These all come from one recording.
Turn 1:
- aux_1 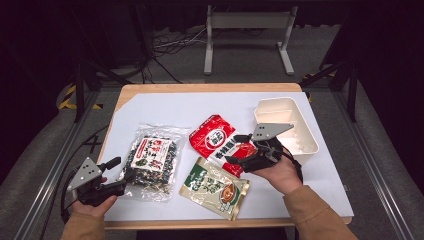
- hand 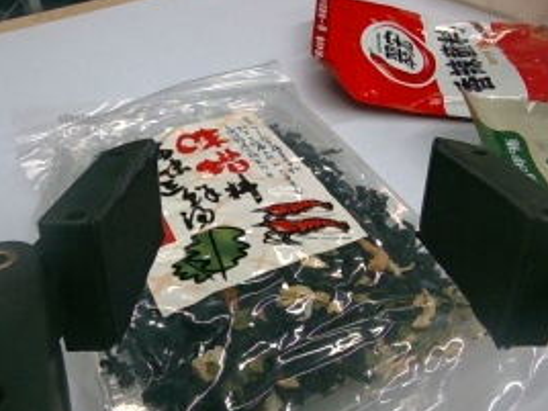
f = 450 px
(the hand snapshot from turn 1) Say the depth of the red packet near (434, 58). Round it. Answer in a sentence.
The estimated depth of the red packet near (434, 58) from the camera is 36 cm.

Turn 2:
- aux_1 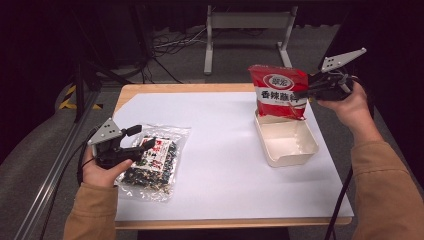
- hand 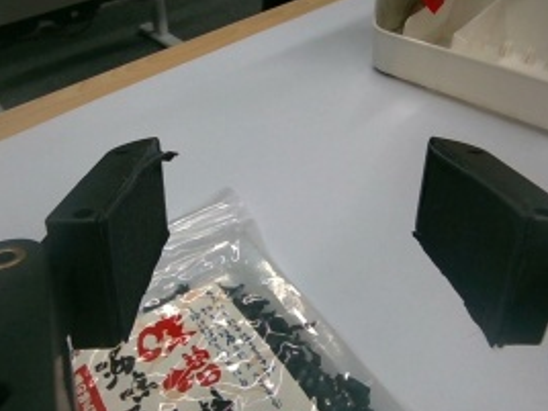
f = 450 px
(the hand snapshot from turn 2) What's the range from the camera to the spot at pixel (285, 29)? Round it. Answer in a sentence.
From the lens, the spot at pixel (285, 29) is about 55 cm away.

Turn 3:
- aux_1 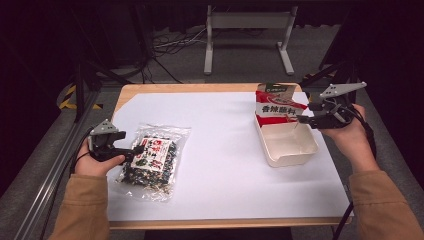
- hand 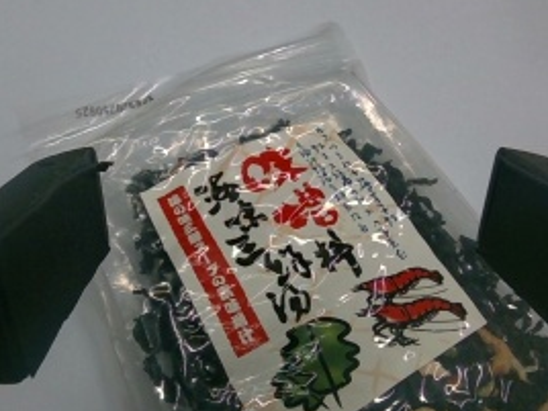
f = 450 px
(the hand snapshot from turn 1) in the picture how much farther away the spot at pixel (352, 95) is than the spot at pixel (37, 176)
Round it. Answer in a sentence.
How much farther the spot at pixel (352, 95) is than the spot at pixel (37, 176) from the camera: 5 cm.

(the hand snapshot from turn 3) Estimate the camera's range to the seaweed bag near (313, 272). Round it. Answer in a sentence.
The estimated depth of the seaweed bag near (313, 272) from the camera is 18 cm.

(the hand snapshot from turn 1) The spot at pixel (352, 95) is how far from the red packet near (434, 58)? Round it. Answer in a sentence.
From the red packet near (434, 58) to the spot at pixel (352, 95) it is 11 cm.

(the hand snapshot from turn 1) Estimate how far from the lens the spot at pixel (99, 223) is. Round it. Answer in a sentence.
The distance from the camera to the spot at pixel (99, 223) is 7 cm.

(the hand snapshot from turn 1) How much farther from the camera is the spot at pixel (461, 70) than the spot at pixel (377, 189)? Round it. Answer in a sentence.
The depth gap between the spot at pixel (377, 189) and the farther spot at pixel (461, 70) is 11 cm.

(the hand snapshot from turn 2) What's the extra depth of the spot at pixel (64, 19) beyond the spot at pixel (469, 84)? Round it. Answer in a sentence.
Seen from the camera, the spot at pixel (64, 19) lies further off than the spot at pixel (469, 84) by about 159 cm.

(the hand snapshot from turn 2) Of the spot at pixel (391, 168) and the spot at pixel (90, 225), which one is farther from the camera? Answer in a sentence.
When the spot at pixel (90, 225) and the spot at pixel (391, 168) are compared by camera distance, the farther is the spot at pixel (391, 168).

